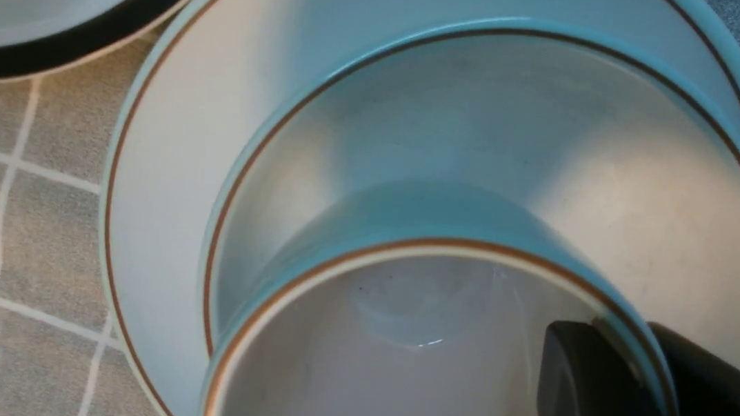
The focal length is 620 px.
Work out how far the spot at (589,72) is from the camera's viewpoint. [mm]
Roughly 154 millimeters from the viewpoint.
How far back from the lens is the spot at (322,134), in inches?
It's roughly 6.3 inches from the lens.
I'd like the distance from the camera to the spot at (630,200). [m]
It's about 0.164 meters away.
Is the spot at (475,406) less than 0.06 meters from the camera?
no
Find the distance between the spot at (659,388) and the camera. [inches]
Depth: 3.8 inches.
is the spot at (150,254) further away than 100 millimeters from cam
yes
